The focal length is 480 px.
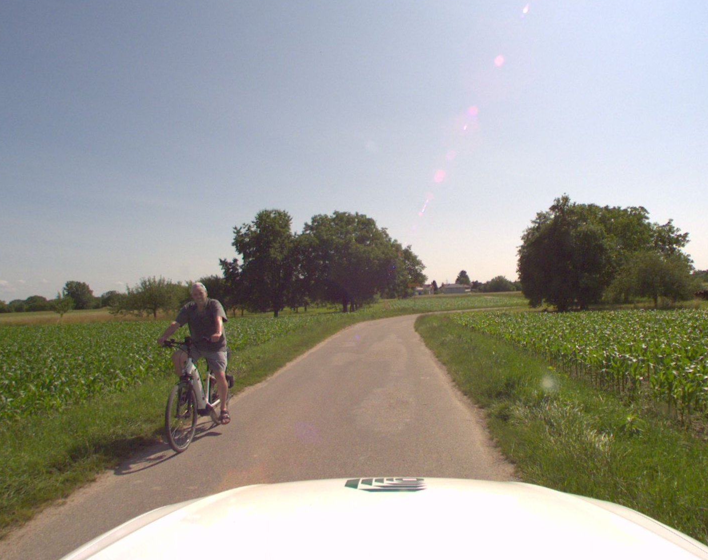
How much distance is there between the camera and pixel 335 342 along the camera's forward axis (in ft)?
57.7

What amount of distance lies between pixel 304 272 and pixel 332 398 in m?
50.7

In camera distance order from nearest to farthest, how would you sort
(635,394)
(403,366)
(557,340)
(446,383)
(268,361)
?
(635,394) → (446,383) → (403,366) → (268,361) → (557,340)

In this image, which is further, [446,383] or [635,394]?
[446,383]

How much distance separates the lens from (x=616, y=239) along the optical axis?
4145 centimetres

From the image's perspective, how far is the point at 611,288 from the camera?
120ft

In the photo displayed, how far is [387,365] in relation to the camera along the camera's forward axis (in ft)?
35.3

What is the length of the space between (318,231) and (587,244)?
2915 centimetres

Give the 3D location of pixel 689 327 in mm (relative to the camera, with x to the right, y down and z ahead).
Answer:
(12527, 1730, 17438)

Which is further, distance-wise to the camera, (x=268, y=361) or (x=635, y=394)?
(x=268, y=361)

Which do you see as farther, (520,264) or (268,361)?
(520,264)

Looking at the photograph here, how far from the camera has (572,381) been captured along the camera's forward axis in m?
7.74

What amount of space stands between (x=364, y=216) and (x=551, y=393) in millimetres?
56630

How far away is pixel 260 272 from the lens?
63.7 meters

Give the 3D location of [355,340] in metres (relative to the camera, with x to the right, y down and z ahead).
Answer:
(0.04, 2.21, 17.83)

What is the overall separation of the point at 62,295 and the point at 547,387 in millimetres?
70908

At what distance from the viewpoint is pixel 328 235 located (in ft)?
180

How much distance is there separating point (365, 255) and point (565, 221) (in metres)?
20.8

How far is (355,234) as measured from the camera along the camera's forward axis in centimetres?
5805

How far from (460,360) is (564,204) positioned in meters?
35.4

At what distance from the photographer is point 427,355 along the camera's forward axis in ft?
40.2

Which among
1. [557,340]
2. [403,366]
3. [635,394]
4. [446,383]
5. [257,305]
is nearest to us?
[635,394]

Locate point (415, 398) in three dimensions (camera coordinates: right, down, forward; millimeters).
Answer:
(927, 1749, 7179)
